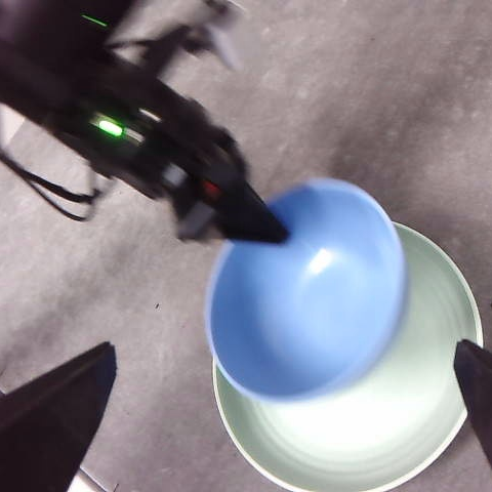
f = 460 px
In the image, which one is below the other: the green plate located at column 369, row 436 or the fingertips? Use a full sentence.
In the image, the green plate located at column 369, row 436 is below the fingertips.
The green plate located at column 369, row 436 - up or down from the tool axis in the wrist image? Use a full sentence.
Going by the hand-eye camera, the hand must shift toward the green plate down.
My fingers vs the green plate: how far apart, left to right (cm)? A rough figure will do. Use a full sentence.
The left/right gap between the gripper fingers and the green plate measures 6 cm right.
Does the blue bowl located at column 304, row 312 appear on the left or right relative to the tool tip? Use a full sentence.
To reach the blue bowl, the hand has to go right.
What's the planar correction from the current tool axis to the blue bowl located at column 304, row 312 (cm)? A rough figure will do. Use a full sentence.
To center the blue bowl located at column 304, row 312 on the tool axis, the gripper moves 1 cm right and 9 cm down.
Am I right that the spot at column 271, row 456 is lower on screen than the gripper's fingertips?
Yes.
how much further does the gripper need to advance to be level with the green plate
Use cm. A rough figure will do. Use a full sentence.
The approach depth from the fingertips to the green plate is about 14 cm.
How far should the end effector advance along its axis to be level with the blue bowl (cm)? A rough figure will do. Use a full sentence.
Only counting the approach direction, the blue bowl is forward of the fingertip plane by 18 cm.
